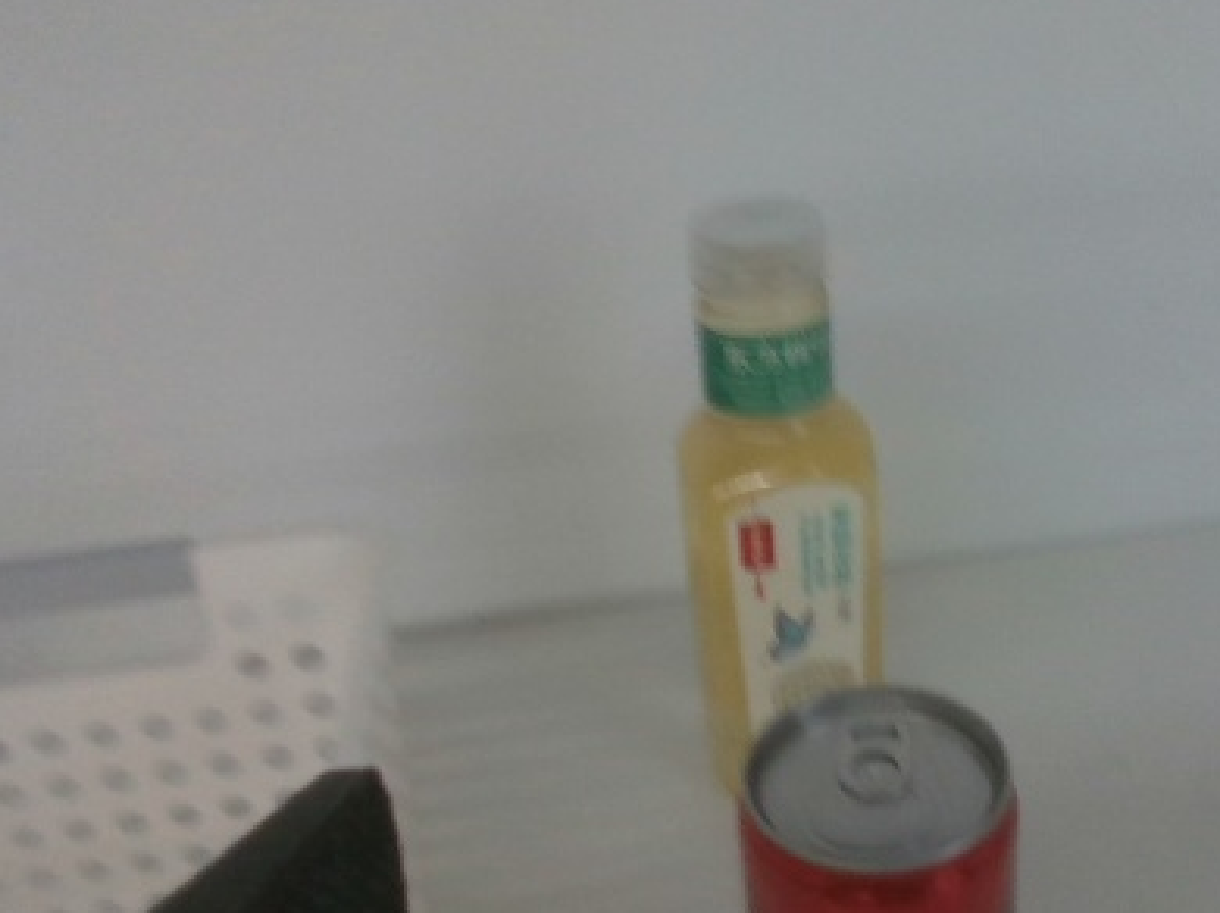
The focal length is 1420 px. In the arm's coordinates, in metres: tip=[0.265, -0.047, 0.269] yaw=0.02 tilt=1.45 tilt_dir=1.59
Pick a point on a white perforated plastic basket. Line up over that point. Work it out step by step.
White perforated plastic basket: at (70, 711)
Where the gripper would land: below the picture
Error right in the picture: about -0.213 m
Error up in the picture: about 0.239 m
Picture right, in the arm's axes = (cos(yaw), sin(yaw)) = (cos(0.02), sin(0.02)) = (1.000, 0.020)
Picture up, in the arm's axes = (-sin(yaw), cos(yaw)) = (-0.020, 1.000)
Move = error right * picture right + error up * picture up = -0.213 * (1.000, 0.020) + 0.239 * (-0.020, 1.000) = (-0.218, 0.235) m
New position = tip + move = (0.265, -0.047) + (-0.218, 0.235) = (0.047, 0.188) m
Distance to move = sqrt((-0.218)^2 + 0.235^2) = 0.321 m
Already lined up (within 0.02 m)? 0.321 >= 0.02, so no
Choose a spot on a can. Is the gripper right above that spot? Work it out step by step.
Can: at (883, 802)
Where the gripper would land: below the picture
Error right in the picture: about 0.012 m
Error up in the picture: about 0.130 m
Picture right, in the arm's axes = (cos(yaw), sin(yaw)) = (cos(0.02), sin(0.02)) = (1.000, 0.020)
Picture up, in the arm's axes = (-sin(yaw), cos(yaw)) = (-0.020, 1.000)
Move = error right * picture right + error up * picture up = 0.012 * (1.000, 0.020) + 0.130 * (-0.020, 1.000) = (0.009, 0.130) m
New position = tip + move = (0.265, -0.047) + (0.009, 0.130) = (0.274, 0.083) m
Distance to move = sqrt(0.009^2 + 0.130^2) = 0.130 m
Lined up (within 0.02 m)? 0.130 >= 0.02, so no
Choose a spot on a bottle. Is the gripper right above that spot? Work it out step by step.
Bottle: at (777, 470)
Where the gripper would land: below the picture
Error right in the picture: about -0.010 m
Error up in the picture: about 0.291 m
Picture right, in the arm's axes = (cos(yaw), sin(yaw)) = (cos(0.02), sin(0.02)) = (1.000, 0.020)
Picture up, in the arm's axes = (-sin(yaw), cos(yaw)) = (-0.020, 1.000)
Move = error right * picture right + error up * picture up = -0.010 * (1.000, 0.020) + 0.291 * (-0.020, 1.000) = (-0.016, 0.291) m
New position = tip + move = (0.265, -0.047) + (-0.016, 0.291) = (0.249, 0.244) m
Distance to move = sqrt((-0.016)^2 + 0.291^2) = 0.291 m
Lined up (within 0.02 m)? 0.291 >= 0.02, so no
